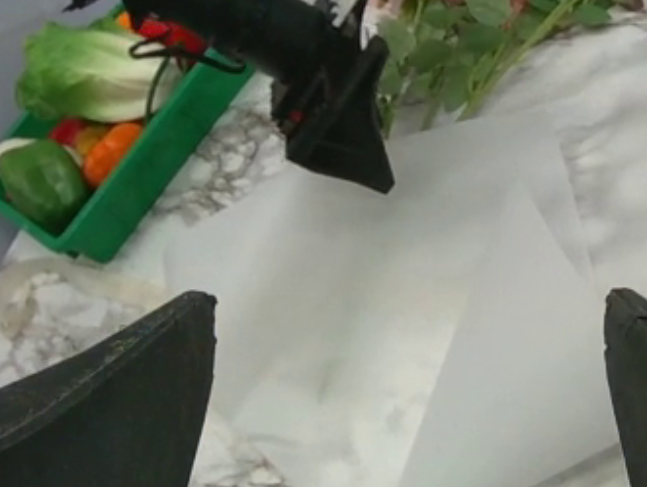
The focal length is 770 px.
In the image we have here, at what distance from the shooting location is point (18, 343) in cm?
82.0

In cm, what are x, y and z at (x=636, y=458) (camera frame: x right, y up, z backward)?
(5.1, -3.5, -12.0)

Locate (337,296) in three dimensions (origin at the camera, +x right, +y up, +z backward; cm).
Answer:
(1.2, -4.2, -61.8)

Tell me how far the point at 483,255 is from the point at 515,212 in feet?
0.133

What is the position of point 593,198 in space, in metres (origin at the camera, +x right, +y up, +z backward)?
(0.194, 0.032, -0.532)

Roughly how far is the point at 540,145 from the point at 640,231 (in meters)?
0.117

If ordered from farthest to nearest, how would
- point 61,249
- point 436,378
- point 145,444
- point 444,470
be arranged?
point 61,249 > point 436,378 > point 444,470 > point 145,444

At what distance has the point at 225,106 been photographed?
2.742ft

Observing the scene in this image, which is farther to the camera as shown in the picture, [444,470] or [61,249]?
[61,249]

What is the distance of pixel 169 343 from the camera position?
0.420 feet

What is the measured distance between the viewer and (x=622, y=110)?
0.555 m

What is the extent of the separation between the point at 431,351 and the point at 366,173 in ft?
0.439

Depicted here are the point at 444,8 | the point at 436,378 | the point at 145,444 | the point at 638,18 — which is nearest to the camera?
the point at 145,444

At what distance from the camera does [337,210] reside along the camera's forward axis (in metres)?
0.668

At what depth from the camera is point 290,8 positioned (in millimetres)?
501

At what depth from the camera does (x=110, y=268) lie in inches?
31.50

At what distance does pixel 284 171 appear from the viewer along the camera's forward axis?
73.2cm

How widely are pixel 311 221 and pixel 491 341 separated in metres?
0.217

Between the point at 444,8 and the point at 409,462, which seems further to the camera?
the point at 444,8

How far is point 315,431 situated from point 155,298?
24.4 centimetres

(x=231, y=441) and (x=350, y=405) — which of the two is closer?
(x=350, y=405)

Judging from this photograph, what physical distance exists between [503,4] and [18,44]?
1.986 feet

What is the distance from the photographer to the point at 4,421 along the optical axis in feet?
0.304
